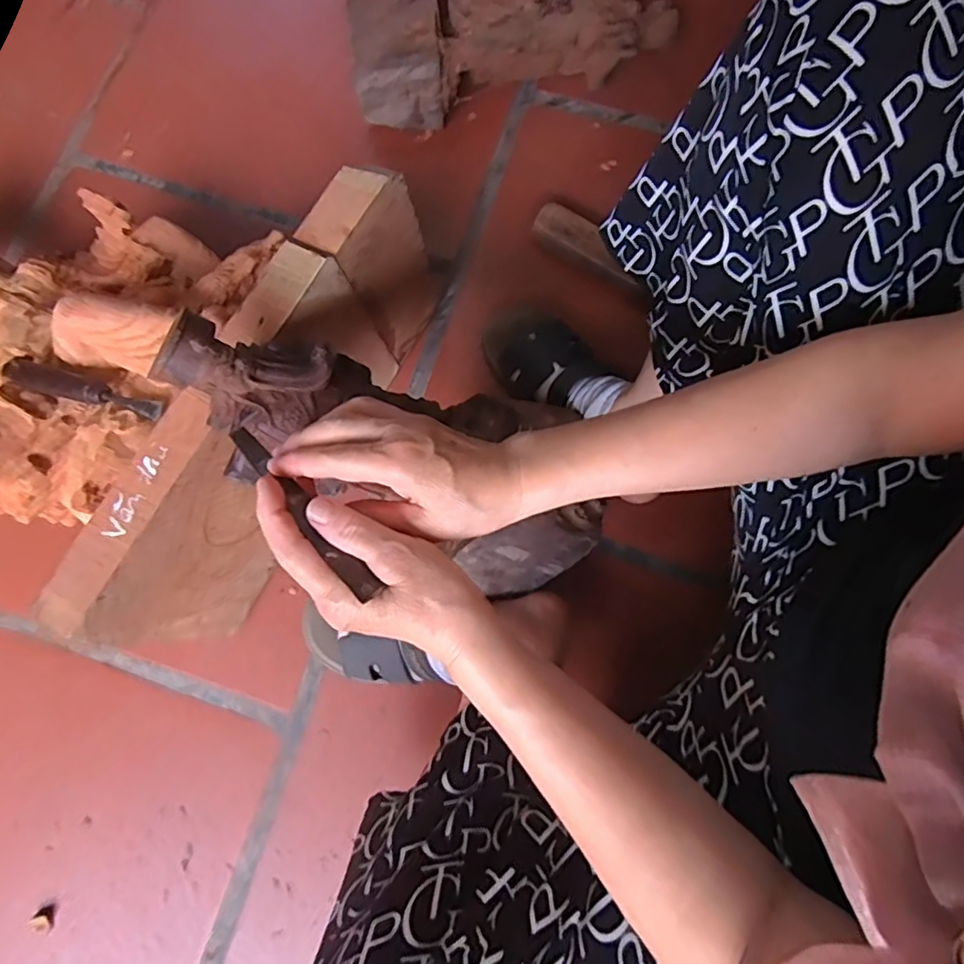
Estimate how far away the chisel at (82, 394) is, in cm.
49.7
